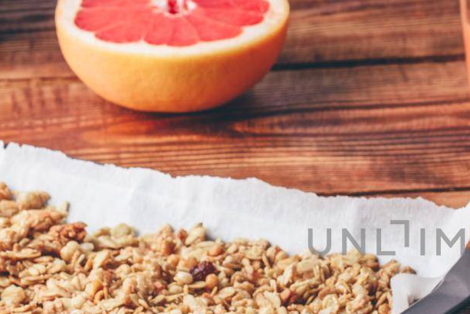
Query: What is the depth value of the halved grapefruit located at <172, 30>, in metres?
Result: 0.960 metres
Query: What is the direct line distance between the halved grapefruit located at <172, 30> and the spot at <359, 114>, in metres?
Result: 0.100 metres
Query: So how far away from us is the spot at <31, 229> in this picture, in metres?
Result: 0.843 metres
